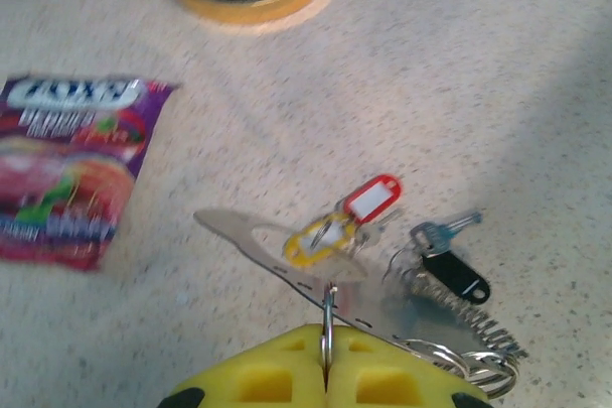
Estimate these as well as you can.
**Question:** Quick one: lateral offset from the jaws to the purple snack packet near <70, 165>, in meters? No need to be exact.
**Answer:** Left: 0.17 meters.

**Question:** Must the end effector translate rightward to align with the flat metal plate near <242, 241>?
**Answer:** No.

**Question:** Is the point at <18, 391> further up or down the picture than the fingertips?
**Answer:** Down.

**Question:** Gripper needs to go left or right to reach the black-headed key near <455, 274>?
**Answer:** Right.

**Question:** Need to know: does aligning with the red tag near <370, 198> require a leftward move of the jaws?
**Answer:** No.

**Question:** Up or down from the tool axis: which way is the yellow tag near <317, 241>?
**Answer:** Down.

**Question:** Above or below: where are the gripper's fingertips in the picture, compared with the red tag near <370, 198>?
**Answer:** Below.

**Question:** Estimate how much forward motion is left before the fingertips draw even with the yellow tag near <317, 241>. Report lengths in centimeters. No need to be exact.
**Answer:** 15 centimeters.

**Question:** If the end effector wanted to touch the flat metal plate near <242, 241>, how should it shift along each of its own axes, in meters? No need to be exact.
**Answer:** Left: 0.06 meters, down: 0.07 meters, forward: 0.15 meters.

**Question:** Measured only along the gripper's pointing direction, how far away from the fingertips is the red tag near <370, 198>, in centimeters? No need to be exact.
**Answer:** 18 centimeters.

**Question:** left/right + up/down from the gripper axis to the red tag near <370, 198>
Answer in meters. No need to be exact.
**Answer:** Right: 0.03 meters, down: 0.05 meters.

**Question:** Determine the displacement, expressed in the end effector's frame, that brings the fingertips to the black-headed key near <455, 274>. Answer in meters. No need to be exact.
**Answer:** Right: 0.08 meters, down: 0.08 meters, forward: 0.13 meters.

